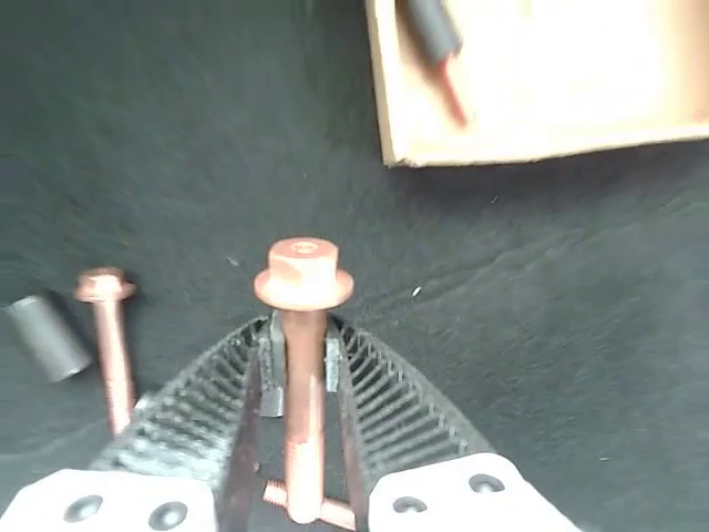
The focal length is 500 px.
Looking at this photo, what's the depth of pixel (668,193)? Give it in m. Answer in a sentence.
It's about 0.210 meters away.

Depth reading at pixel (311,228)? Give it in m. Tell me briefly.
Maybe 0.207 meters.

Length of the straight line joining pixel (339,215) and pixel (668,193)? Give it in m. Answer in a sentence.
It's about 0.137 meters.

